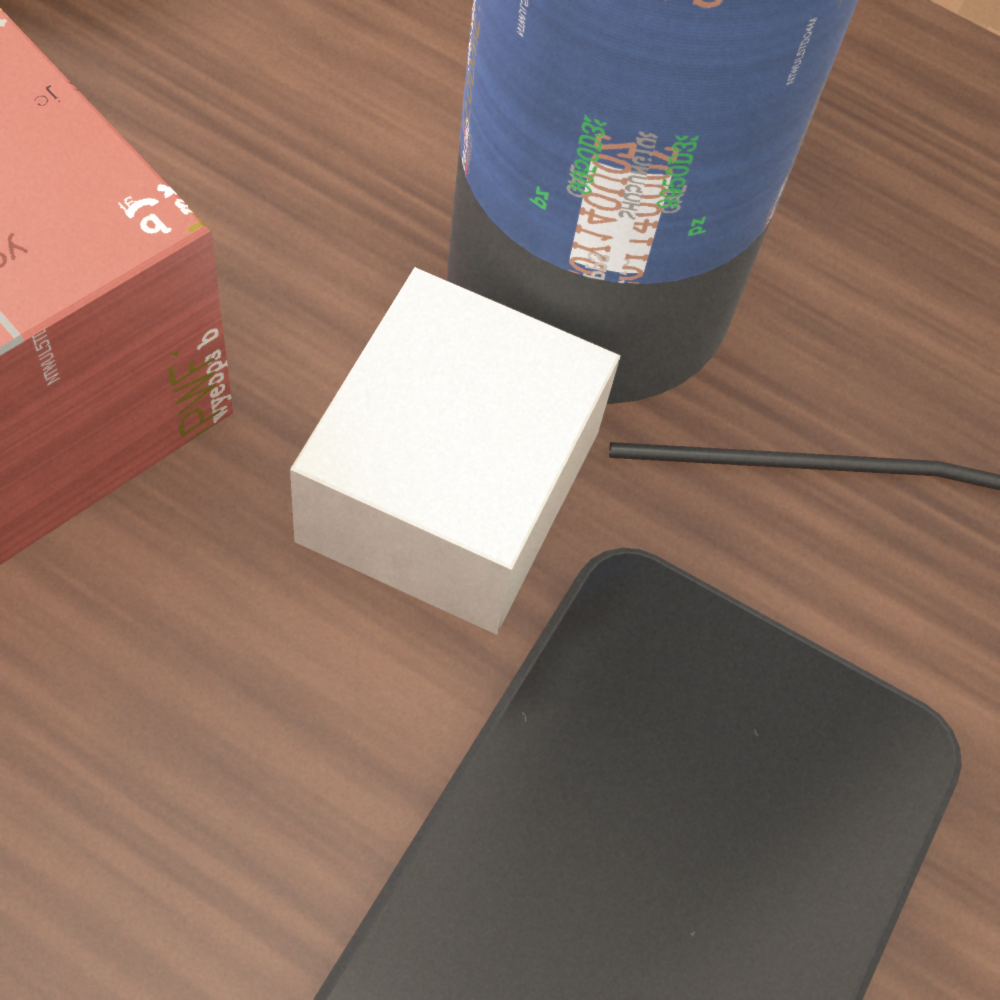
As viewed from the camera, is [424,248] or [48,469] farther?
[424,248]

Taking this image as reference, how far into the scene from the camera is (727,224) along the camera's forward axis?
0.256 metres

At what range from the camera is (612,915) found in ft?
0.798

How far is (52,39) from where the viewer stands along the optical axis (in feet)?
1.086

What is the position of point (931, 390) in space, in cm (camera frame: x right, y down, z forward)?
(8.8, -2.2, 30.8)

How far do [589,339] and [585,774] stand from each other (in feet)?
0.263

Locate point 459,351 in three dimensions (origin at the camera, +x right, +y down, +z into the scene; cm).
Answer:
(-0.7, -2.6, 26.8)

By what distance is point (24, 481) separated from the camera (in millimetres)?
256

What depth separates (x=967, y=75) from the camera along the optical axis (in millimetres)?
352

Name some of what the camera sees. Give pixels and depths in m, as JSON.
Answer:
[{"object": "block", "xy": [451, 448], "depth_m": 0.258}]

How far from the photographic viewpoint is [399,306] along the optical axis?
271 mm

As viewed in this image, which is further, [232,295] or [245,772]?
[232,295]

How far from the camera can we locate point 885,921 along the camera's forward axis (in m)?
0.247

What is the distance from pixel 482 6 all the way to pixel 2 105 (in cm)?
8.1

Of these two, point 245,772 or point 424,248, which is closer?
point 245,772

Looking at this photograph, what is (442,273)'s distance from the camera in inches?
12.24

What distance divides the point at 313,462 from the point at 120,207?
0.052 metres

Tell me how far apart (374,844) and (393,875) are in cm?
1.0
